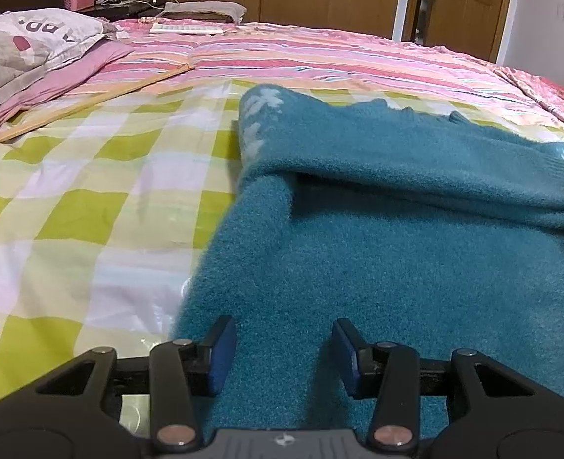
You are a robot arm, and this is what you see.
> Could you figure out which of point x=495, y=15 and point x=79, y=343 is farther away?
point x=495, y=15
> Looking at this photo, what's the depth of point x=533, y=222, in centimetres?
24 cm
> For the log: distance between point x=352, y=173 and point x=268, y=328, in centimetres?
11 cm
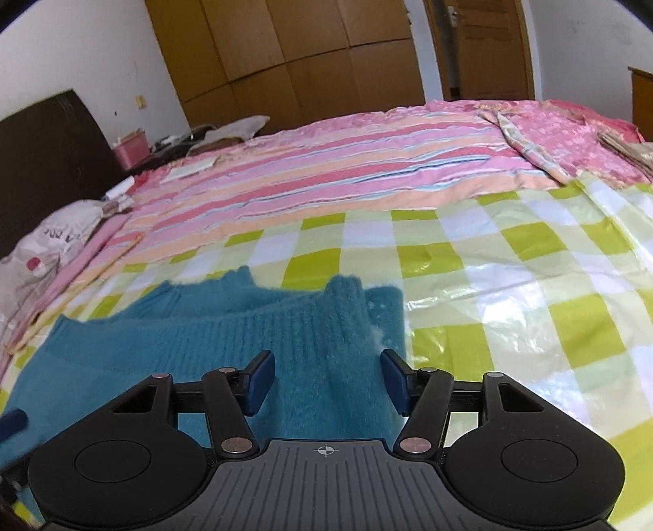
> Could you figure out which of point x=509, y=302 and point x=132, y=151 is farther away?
point x=132, y=151
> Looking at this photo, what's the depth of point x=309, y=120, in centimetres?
184 cm
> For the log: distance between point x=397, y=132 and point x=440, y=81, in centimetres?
200 cm
